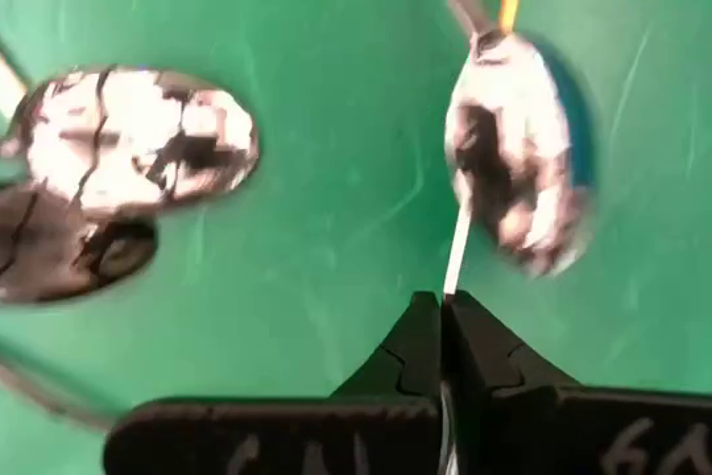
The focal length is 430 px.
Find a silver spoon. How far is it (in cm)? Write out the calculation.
Position in the image: (131, 137)
Edges: (105, 68), (114, 213)
Size in pixels = sqrt((114 - 105)**2 + (213 - 68)**2) = 145 px
True size ~ 4.1 cm
Depth = focal length * true size / size in pixels = 430 * 4.1 / 145 = 12.2 cm
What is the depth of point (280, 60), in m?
0.126
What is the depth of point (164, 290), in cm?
15.2
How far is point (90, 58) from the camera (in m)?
0.131
